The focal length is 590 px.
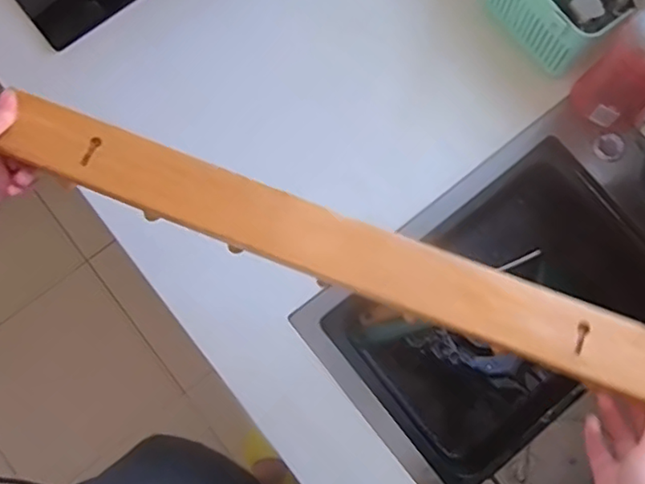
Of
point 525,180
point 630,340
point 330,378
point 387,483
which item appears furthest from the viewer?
point 525,180

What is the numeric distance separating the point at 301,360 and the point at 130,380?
0.871 meters

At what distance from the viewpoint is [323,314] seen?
0.647 meters

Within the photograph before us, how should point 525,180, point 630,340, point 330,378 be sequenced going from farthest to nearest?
point 525,180 > point 330,378 > point 630,340

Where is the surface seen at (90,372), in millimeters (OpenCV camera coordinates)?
(-528, 297, 1366)

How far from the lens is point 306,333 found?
643mm

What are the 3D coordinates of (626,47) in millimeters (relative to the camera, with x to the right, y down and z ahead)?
(303, -193, 576)

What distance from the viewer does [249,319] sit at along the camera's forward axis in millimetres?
640

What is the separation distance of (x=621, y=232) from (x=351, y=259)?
0.394 metres

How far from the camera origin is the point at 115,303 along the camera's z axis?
1394mm

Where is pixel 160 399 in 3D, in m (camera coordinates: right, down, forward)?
(-0.368, 0.360, 1.360)

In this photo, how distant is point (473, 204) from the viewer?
69.0 cm

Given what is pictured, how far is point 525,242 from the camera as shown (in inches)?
28.89

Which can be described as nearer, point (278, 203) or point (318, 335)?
point (278, 203)

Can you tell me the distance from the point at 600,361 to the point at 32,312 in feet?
4.174

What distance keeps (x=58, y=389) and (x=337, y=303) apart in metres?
0.967

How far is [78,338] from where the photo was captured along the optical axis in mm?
1373

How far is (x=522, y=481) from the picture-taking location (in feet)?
2.601

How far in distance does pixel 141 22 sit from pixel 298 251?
1.452ft

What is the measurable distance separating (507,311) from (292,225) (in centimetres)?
18.1

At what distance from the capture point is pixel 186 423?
4.386 feet

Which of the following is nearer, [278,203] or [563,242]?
[278,203]
